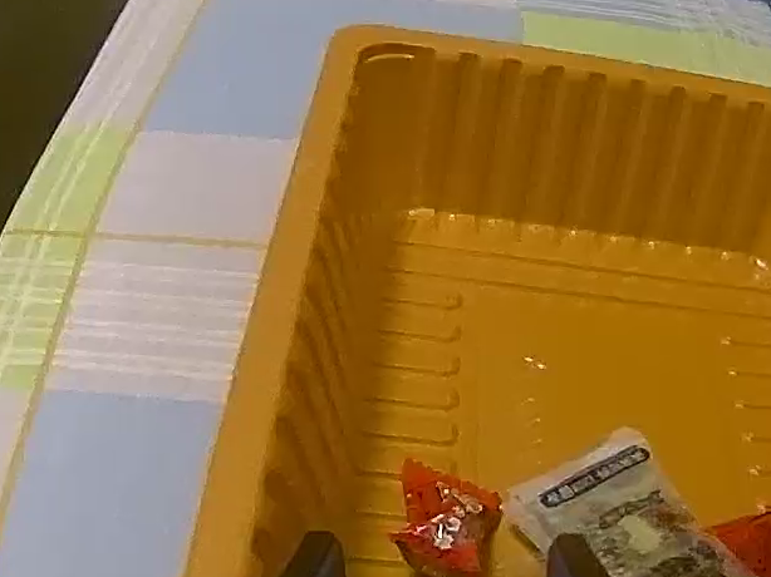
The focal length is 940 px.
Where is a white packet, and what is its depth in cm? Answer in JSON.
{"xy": [610, 497], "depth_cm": 25.3}
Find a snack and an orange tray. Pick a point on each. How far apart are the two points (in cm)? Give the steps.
Snack: pixel (450, 514), depth ≈ 24.6 cm
Orange tray: pixel (526, 254), depth ≈ 35.5 cm
Gap in the image plane ≈ 8.3 cm
Depth gap = 35.5 - 24.6 = 10.9 cm
Distance = √(gap in the image plane² + depth gap²) = √(8.3² + 10.9²) = 13.7 cm
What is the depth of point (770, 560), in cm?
24.2
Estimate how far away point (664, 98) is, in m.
0.340
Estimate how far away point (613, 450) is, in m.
0.265
